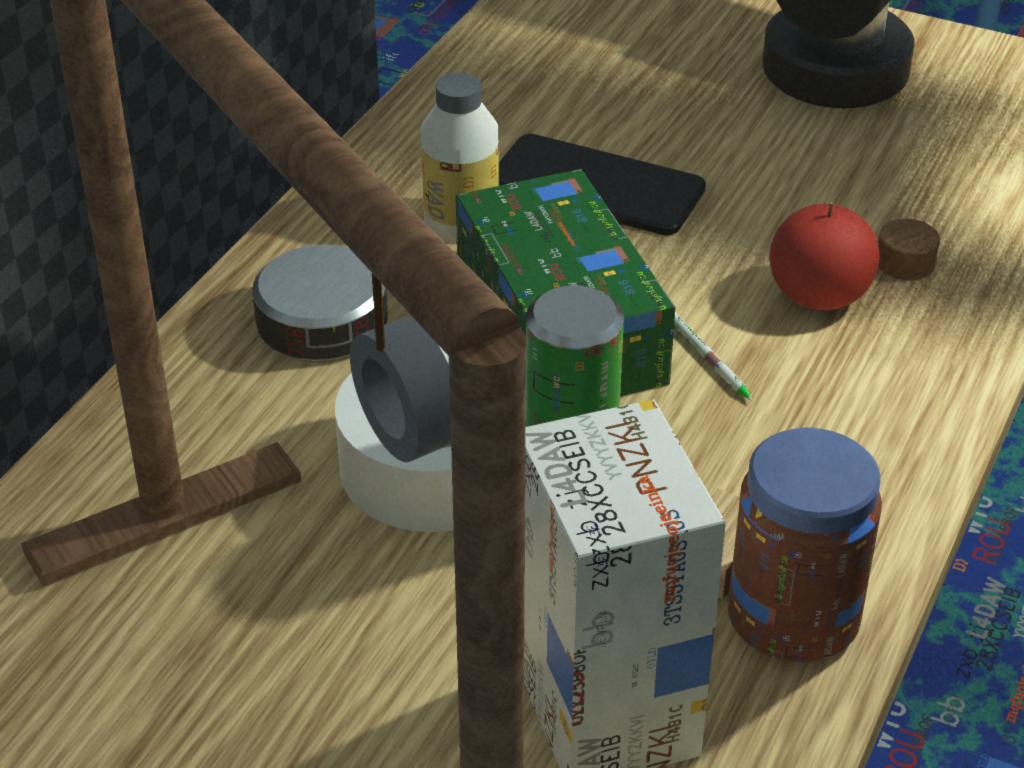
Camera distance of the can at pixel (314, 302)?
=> 1.18 metres.
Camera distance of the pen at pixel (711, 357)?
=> 1.18 metres.
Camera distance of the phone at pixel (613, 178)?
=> 1.33 metres.
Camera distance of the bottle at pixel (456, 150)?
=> 1.24 metres.
